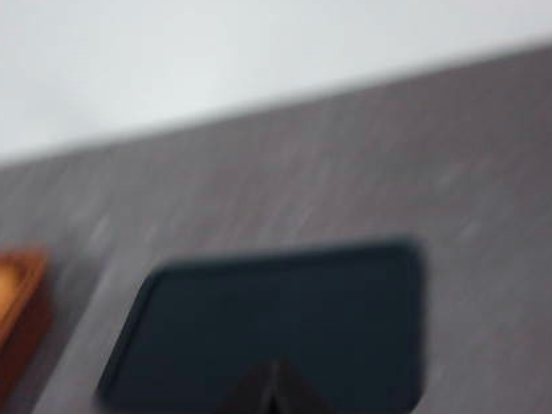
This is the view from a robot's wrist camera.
the surface at <325, 72> depth (from camera) (metres):
0.731
the black tray at <272, 324> camera distance (metres):
0.484
the surface at <357, 244> camera distance (metres):
0.521
